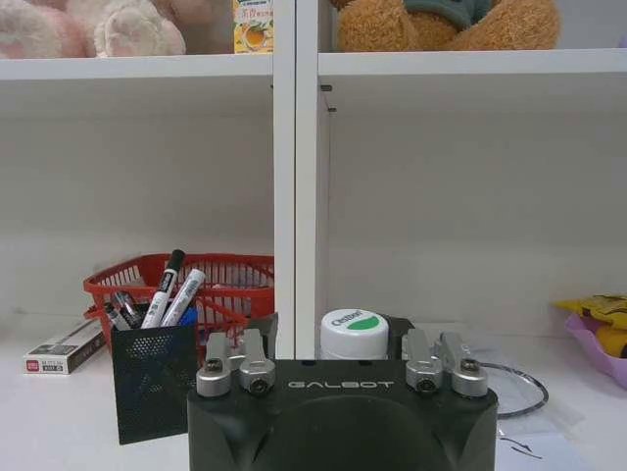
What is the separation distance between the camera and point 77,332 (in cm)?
52.9

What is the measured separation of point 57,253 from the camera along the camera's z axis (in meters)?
0.631

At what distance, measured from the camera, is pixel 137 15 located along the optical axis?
0.348 meters

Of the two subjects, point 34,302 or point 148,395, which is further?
point 34,302

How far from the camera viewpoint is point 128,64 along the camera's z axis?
13.18 inches

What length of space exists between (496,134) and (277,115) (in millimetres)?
355

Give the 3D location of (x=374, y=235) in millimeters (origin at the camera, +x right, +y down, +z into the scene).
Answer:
(99, -4, 575)

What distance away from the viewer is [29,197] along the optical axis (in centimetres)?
61.8

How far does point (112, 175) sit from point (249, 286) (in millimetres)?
277

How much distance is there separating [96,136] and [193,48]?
22.8 cm

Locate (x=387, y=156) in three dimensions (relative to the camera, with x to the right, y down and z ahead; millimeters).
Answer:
(113, -119, 553)

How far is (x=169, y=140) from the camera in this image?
1.899ft

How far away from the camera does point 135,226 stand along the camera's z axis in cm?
60.9

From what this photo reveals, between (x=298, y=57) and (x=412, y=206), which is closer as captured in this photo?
(x=298, y=57)

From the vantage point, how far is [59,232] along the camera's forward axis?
62.3 centimetres

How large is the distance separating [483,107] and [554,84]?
4.61 inches

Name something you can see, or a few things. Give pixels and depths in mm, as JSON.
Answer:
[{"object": "small box", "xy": [60, 348], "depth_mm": 479}, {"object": "black pen holder", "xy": [152, 378], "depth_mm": 346}, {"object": "small jar", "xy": [355, 331], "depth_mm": 171}]

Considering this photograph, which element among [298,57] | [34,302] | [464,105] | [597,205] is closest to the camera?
[298,57]
